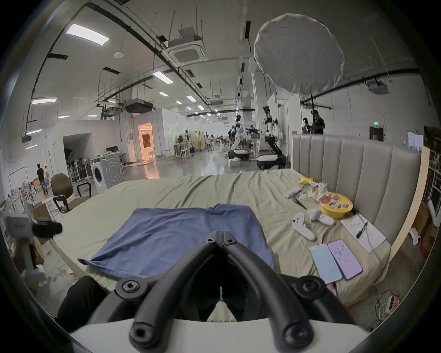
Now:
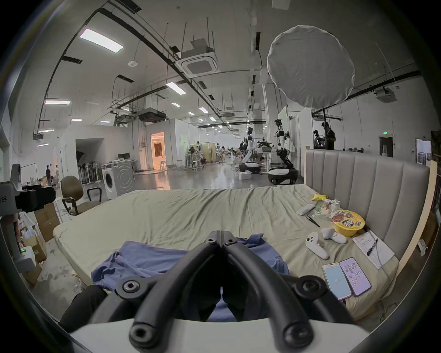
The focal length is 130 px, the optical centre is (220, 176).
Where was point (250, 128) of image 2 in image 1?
[238, 116]
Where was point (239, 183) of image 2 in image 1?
[228, 170]
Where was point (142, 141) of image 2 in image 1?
[129, 132]
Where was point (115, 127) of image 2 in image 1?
[102, 120]
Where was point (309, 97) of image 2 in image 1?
[297, 83]
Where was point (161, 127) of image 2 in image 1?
[149, 117]
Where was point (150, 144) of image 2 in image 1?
[138, 136]
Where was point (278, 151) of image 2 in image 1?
[266, 137]
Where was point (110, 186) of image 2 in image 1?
[99, 180]
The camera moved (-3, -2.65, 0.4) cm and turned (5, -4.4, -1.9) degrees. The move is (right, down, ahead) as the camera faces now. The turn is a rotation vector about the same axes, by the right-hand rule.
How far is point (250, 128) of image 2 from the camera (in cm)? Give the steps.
Match in image 1: (238, 116)
Lens distortion: too large to triangulate
Depth ≈ 408.1 cm
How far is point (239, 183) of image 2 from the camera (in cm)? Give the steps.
Match in image 1: (228, 170)
Lens distortion: small
Without the rotation = (228, 170) rotated by (-5, 4.4, 1.9) degrees = (238, 182)
Parallax in x = 238 - 239 = -1 px, too small to triangulate
Depth ≈ 332.9 cm
